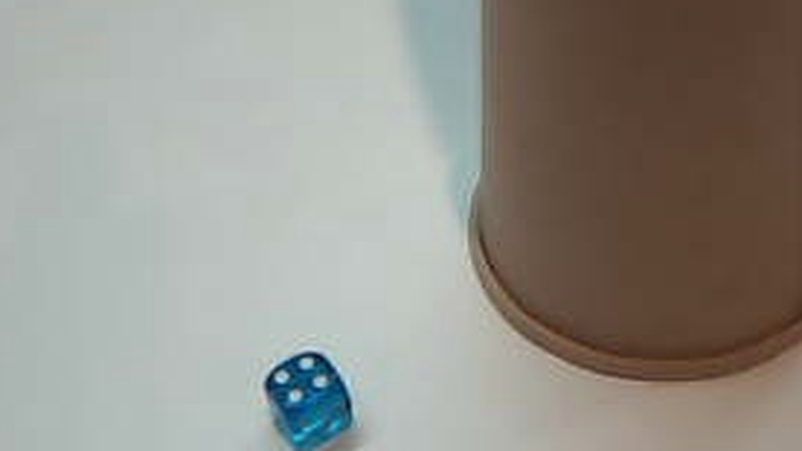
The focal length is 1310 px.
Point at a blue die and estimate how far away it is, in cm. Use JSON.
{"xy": [306, 394], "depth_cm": 21.8}
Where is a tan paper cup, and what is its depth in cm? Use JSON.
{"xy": [661, 210], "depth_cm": 20.1}
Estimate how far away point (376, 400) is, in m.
0.230
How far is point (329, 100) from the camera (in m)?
0.284
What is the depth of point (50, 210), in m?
0.270
